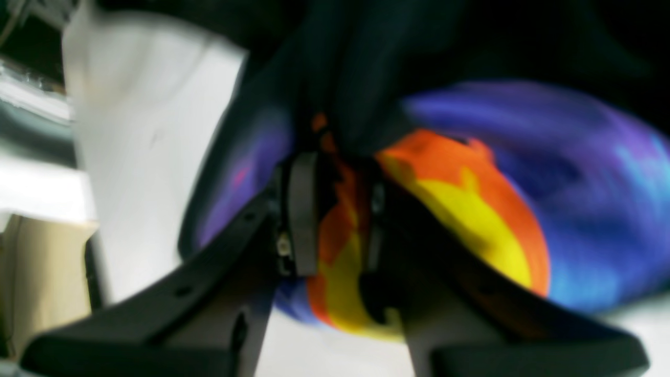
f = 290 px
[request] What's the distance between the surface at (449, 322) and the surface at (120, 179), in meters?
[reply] 0.296
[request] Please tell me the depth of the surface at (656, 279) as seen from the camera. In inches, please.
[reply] 3.4
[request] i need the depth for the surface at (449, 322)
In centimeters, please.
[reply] 6.1
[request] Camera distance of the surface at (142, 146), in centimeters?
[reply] 25.5
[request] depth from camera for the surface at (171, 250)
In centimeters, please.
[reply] 20.2
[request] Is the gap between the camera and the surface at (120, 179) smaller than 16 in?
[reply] yes
